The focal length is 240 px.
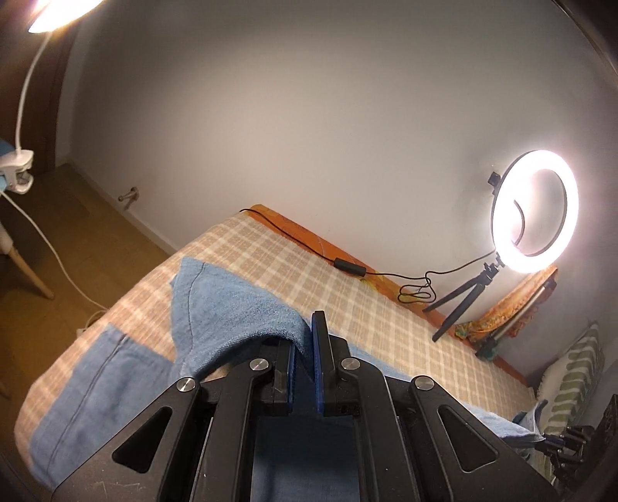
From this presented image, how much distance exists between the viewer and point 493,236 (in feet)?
1.10

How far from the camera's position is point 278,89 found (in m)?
0.39

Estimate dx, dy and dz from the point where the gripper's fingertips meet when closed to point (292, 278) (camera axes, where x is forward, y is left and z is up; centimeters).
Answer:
(24.3, 2.0, 0.2)

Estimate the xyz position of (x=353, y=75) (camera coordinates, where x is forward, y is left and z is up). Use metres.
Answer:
(0.334, -0.087, 0.331)

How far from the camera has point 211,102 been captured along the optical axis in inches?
17.07

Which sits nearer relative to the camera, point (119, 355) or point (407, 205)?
point (119, 355)

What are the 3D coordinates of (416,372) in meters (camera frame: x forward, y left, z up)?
(0.336, -0.186, -0.192)

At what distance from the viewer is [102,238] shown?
60.7cm

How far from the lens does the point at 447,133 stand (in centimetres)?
33.4

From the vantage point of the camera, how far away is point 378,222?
1.526ft

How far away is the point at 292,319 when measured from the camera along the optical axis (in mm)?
118

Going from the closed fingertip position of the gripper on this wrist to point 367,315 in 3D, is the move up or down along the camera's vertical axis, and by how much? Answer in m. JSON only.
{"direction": "down", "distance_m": 0.064}

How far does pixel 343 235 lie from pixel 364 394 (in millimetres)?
453

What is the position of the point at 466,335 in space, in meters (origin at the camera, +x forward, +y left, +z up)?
(0.500, -0.425, -0.205)

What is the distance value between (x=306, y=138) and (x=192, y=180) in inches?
12.79

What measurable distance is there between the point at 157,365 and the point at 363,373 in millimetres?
209

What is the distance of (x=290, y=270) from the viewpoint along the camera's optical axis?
1.266 feet

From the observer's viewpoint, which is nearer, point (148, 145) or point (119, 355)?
point (119, 355)

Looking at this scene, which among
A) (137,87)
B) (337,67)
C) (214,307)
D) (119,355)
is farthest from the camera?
(137,87)

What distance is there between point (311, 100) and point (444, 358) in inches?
22.57

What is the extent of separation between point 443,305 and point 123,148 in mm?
1084

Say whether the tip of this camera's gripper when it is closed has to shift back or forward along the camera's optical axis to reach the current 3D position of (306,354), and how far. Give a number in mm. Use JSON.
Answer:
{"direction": "back", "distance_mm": 28}

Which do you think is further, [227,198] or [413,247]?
[227,198]

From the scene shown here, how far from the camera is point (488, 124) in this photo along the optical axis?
290 millimetres

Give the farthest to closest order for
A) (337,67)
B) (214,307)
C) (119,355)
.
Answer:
(337,67)
(119,355)
(214,307)

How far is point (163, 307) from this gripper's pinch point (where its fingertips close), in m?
0.19

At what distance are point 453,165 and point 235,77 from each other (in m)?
0.48
